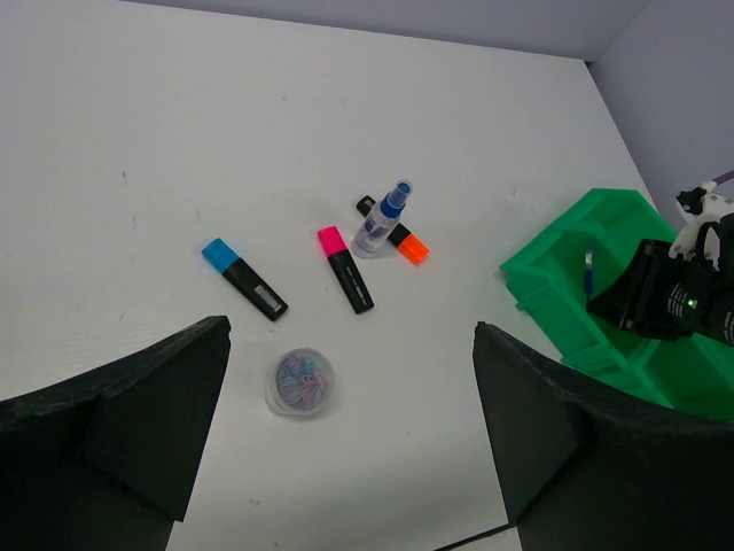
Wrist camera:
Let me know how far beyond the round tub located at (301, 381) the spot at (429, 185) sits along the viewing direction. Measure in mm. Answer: ~198 millimetres.
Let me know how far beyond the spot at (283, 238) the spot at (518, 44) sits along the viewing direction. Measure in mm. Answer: ~285 millimetres.
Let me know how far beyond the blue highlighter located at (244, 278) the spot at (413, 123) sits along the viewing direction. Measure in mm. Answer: ~185 millimetres.
